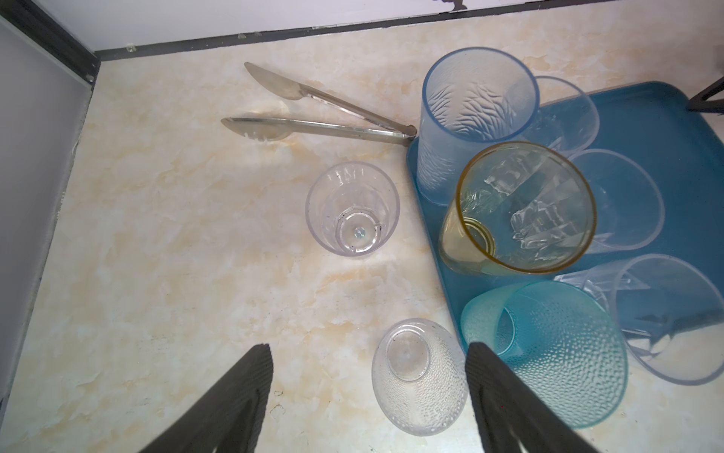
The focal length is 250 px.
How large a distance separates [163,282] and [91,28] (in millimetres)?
409

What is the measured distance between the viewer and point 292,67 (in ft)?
1.253

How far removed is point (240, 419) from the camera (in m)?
0.079

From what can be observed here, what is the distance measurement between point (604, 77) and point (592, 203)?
336 mm

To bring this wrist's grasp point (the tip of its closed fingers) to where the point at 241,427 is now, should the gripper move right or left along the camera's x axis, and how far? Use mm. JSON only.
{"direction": "left", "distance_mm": 39}

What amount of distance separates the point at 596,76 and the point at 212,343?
0.590 metres

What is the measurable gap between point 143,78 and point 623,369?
61.6 cm

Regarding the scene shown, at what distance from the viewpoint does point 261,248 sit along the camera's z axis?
300 mm

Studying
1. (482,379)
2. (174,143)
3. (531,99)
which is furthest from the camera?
(174,143)

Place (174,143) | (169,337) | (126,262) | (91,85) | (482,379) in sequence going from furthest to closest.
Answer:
(91,85), (174,143), (126,262), (169,337), (482,379)

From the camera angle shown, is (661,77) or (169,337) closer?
(169,337)

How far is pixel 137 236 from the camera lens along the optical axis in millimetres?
310

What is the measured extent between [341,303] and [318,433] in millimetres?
114

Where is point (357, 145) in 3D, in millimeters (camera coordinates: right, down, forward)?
(-10, -90, 338)

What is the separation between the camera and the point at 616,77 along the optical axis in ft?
1.171

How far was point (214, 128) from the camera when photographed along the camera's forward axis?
0.353 metres

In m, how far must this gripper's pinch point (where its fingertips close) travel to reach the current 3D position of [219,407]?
0.048

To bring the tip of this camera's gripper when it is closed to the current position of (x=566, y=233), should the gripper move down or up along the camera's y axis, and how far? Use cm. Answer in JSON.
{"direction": "up", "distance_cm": 4.1}

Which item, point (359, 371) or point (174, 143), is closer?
point (359, 371)

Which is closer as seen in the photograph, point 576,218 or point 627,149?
point 576,218

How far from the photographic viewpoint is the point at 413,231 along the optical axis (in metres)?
0.300

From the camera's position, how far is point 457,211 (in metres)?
0.162

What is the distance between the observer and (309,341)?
26.9 cm

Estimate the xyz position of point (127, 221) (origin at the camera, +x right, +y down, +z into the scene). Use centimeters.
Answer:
(-29.7, 0.5, 31.6)

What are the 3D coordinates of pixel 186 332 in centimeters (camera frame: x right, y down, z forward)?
(-19.5, 11.7, 27.5)

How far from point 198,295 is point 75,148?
11.14 inches

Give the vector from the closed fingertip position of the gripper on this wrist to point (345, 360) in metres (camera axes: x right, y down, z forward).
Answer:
(-0.020, 0.089, 0.167)
